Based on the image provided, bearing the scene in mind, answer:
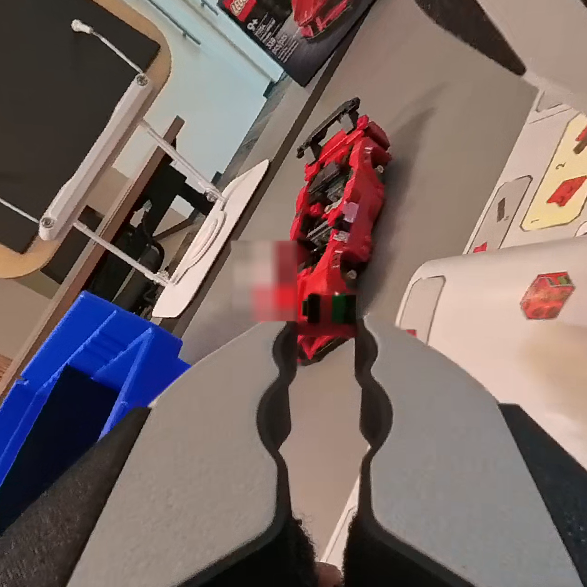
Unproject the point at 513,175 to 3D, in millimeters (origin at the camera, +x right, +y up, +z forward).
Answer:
(101, 51, 231)

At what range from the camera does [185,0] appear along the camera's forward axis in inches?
196.61

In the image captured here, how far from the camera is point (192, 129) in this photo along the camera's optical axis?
16.428 feet

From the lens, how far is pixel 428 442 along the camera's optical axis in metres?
0.082

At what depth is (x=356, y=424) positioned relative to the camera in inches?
8.70

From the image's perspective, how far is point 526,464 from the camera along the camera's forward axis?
76mm

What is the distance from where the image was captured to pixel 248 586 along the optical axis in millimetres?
66

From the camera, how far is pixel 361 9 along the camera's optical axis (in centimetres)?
65.5

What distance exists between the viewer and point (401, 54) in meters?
0.463

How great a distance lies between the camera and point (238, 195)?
0.668 meters
